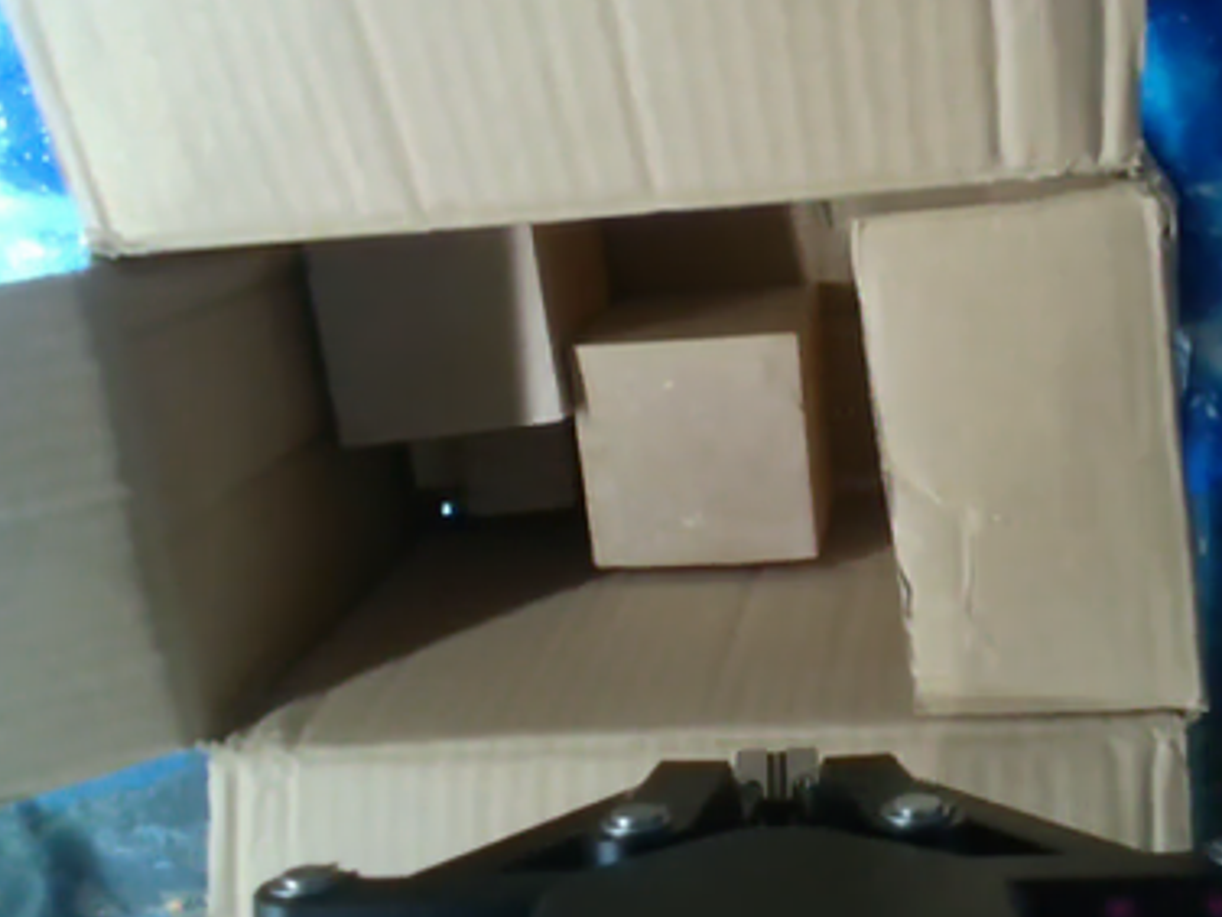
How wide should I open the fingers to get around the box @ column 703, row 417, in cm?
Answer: Probably around 6.1 centimetres.
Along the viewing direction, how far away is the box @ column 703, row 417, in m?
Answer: That's 0.360 metres.
